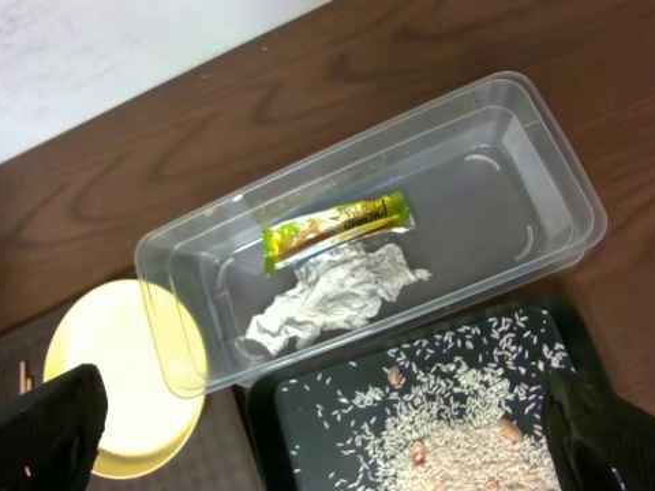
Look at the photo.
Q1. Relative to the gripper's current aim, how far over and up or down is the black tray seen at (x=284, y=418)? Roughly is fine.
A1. The horizontal and vertical correction to target the black tray seen at (x=284, y=418) is 1 inch to the left and 9 inches down.

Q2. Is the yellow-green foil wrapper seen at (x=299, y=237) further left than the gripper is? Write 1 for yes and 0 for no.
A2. 1

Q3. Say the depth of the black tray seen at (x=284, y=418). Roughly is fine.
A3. The black tray seen at (x=284, y=418) sits 16 inches from the camera.

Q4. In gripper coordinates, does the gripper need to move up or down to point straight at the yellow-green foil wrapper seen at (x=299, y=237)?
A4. For pointing at the yellow-green foil wrapper seen at (x=299, y=237), the required vertical shift in gripper coordinates is down.

